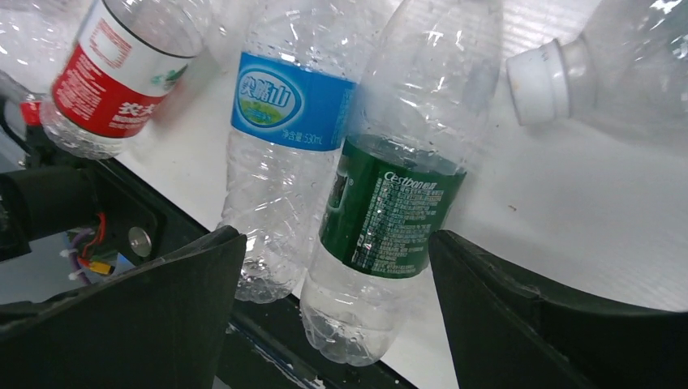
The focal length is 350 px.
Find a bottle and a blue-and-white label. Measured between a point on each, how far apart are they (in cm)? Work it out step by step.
Bottle: at (428, 83), depth: about 15.7 cm
Blue-and-white label: at (292, 100), depth: about 17.1 cm
Offset across the image: about 6.3 cm
Depth offset = 17.1 - 15.7 = 1.4 cm
Total distance = sqrt(offset across the image^2 + depth offset^2) = sqrt(6.3^2 + 1.4^2) = 6.5 cm
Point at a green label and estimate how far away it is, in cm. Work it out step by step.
Pixel: (393, 194)
Edges: (369, 273), (408, 148)
Span in the image = sqrt((408 - 369)^2 + (273 - 148)^2) = 131 px
Physical span: about 6.2 cm
Depth = focal length * physical span / span in the image = 350 * 6.2 / 131 = 16.6 cm
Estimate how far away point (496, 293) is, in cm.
8.5
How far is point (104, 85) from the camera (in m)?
0.226
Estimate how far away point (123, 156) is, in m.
0.326
